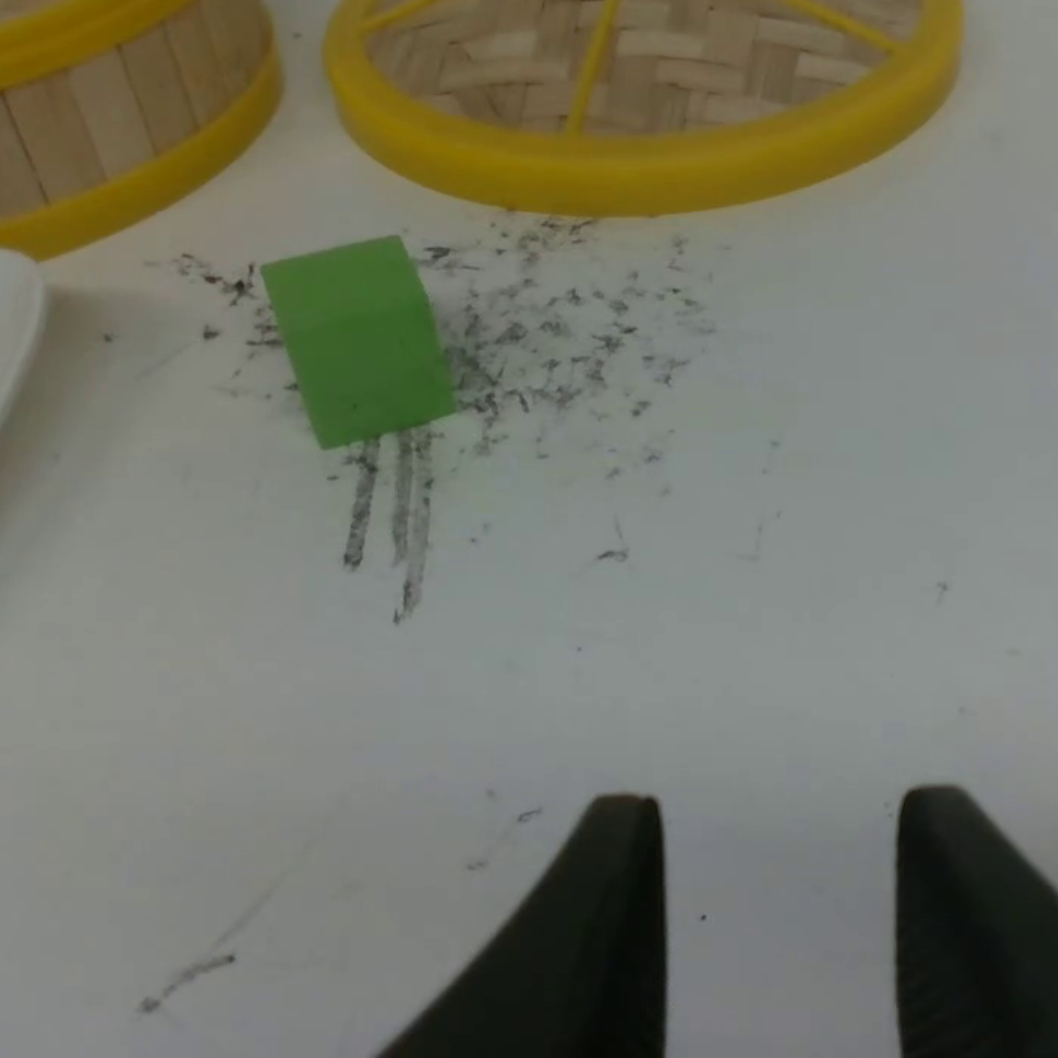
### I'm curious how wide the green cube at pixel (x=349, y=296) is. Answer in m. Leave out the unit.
0.035

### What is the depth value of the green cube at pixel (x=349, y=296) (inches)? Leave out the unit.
12.9

